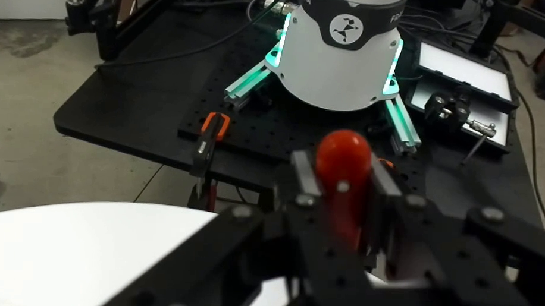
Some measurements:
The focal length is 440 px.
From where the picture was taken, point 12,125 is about 58 in away.
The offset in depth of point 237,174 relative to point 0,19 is -54 in.
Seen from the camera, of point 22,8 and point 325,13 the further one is point 22,8.
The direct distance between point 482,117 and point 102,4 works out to 20 in.
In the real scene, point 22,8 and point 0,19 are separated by 5 in, point to point.
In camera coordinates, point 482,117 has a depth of 23 in.
